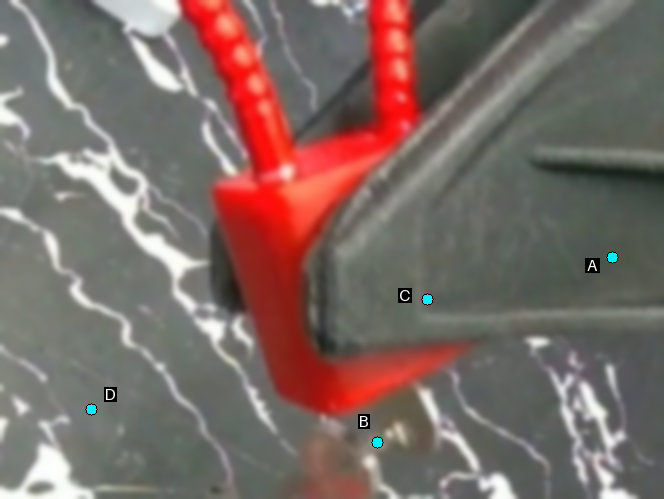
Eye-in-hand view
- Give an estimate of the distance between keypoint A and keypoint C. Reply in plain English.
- Keypoint C lies at a distance from keypoint A of about 3 cm.
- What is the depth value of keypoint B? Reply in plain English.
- Relative to the camera, keypoint B sits at a depth of 46 cm.
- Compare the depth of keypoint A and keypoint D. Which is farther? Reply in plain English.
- Of keypoint A and keypoint D, the one with the larger depth is keypoint D.
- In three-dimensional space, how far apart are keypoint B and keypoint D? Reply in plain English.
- distance from keypoint B to keypoint D is roughly 13 cm
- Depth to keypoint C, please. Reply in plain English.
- The distance between the camera and keypoint C comes out to 13 cm.
